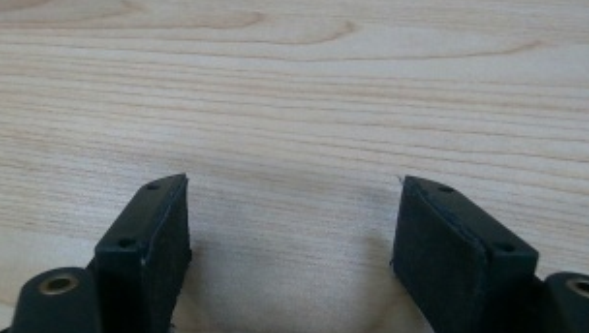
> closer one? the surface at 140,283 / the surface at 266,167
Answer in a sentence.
That's the surface at 140,283.
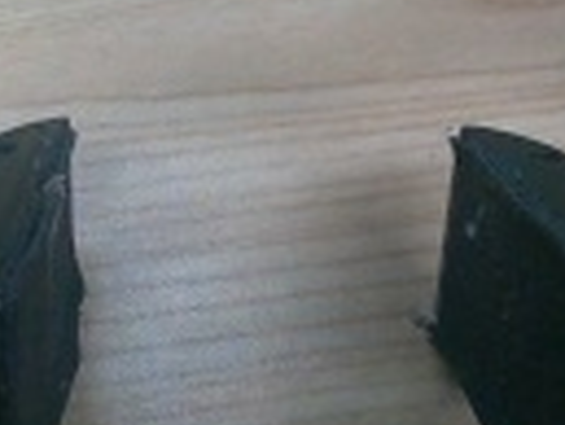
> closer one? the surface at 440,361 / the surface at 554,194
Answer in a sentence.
That's the surface at 554,194.
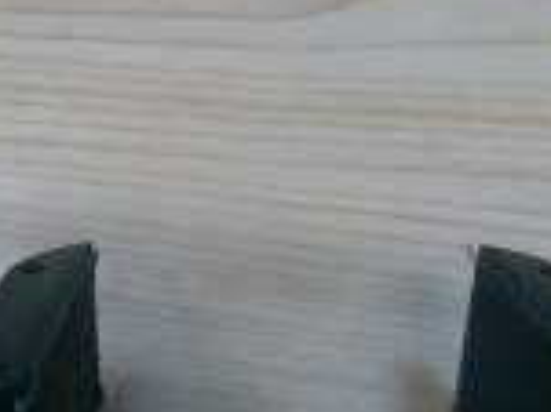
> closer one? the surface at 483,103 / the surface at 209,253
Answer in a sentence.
That's the surface at 209,253.
